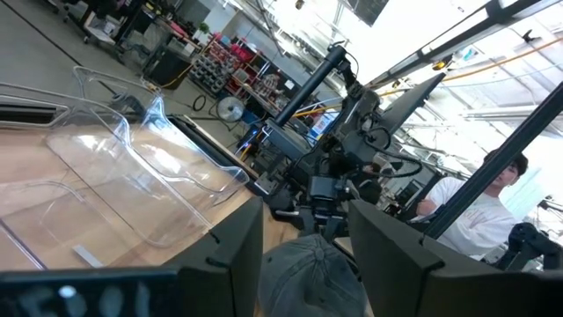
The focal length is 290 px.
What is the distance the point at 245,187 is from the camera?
77.2 centimetres

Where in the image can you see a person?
(493, 190)

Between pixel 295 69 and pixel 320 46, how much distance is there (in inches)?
20.89

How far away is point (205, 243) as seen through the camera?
69mm

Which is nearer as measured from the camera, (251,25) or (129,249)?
(129,249)

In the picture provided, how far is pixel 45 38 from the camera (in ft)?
9.17

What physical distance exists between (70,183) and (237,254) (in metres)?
0.38

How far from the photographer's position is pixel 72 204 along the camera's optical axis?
1.068 ft

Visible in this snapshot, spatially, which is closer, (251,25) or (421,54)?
(421,54)

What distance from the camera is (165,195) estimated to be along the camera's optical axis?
0.47 meters

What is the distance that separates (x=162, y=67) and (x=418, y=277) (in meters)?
4.14

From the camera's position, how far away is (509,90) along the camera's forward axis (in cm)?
305.9

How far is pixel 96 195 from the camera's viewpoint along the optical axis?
0.36 metres

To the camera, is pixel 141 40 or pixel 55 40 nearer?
pixel 55 40

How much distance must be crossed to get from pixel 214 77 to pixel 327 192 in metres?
4.43

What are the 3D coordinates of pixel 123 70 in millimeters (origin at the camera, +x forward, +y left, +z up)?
(3444, 1954, 1110)

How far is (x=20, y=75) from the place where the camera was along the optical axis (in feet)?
6.52

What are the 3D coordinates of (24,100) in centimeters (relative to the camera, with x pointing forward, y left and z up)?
(40.6, 37.4, 8.7)
